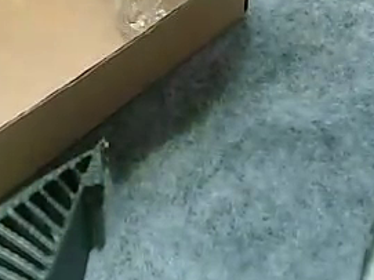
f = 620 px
Range to the spot at <272, 132>?
Answer:
251mm
Range to the spot at <324, 18>?
Answer:
278mm
Range to the spot at <332, 11>?
Answer:
280mm
